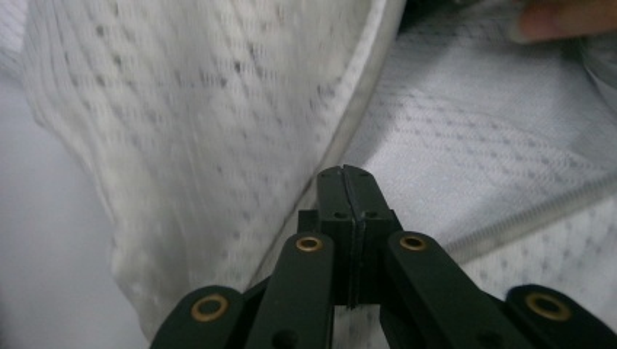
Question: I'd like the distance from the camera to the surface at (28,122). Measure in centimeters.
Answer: 16.2

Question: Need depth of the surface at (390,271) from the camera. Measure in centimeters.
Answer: 6.8

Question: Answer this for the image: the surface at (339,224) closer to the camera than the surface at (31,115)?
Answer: yes

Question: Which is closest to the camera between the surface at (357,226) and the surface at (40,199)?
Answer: surface at (357,226)

